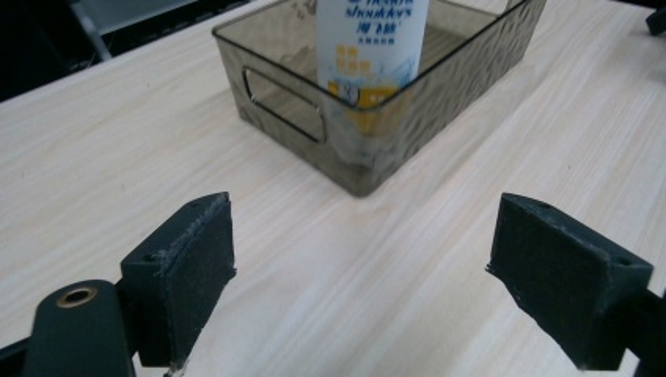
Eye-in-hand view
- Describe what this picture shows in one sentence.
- Two dark gripper fingers reach over a light wood-grain table toward a translucent grey-brown bin with a white, blue-lettered bottle in it.
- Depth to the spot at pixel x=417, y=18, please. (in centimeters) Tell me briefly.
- I'd estimate 17.9 cm.
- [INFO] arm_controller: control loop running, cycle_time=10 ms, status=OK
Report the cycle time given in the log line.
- 10 ms
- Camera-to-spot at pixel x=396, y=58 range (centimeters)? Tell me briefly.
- I'd estimate 19.1 cm.
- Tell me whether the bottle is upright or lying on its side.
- The bottle is standing upright.
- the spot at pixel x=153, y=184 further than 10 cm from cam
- yes
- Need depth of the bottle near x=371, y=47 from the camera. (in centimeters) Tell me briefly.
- The bottle near x=371, y=47 sits about 18.3 cm away.
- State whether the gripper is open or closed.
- It is open.
